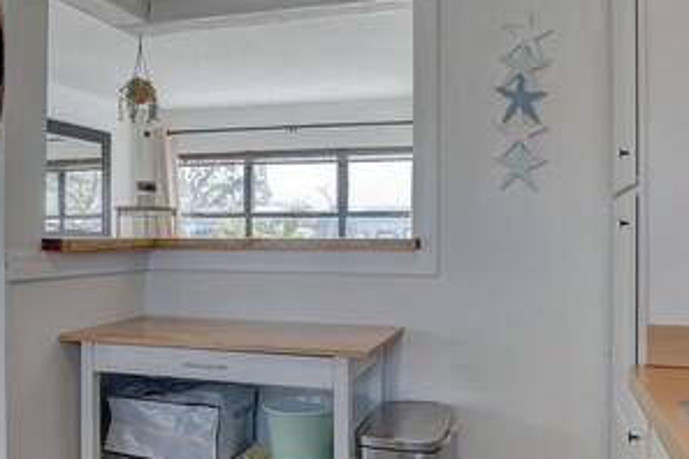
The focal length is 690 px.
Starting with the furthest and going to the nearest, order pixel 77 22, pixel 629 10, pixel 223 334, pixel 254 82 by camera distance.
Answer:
pixel 254 82 → pixel 77 22 → pixel 223 334 → pixel 629 10

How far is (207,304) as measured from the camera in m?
2.59

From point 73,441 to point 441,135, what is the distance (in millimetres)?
1595

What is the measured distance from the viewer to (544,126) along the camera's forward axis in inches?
87.9

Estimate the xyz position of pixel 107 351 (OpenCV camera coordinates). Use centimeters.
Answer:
(-76, 39, 216)

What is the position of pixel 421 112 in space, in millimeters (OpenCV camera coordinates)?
(257, -399, 2352)

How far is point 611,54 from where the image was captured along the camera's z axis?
2.17 m

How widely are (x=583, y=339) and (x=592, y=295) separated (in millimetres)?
143

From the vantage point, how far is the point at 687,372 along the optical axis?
5.40 feet

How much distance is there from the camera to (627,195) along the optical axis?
1.84 metres

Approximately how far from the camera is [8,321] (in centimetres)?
194

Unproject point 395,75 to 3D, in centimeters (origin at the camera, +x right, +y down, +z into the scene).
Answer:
(41, -128, 572)

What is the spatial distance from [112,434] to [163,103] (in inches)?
198

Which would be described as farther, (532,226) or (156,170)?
(156,170)

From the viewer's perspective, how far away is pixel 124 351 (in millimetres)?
2149

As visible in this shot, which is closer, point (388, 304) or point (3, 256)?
point (3, 256)

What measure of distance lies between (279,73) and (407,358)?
3710mm

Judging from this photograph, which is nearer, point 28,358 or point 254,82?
point 28,358

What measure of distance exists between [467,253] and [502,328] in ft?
0.87

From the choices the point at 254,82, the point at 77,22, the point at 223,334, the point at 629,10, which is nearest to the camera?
the point at 629,10

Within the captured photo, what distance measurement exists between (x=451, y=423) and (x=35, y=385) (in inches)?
49.7

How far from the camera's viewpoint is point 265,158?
22.7 ft

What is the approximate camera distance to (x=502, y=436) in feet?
7.44
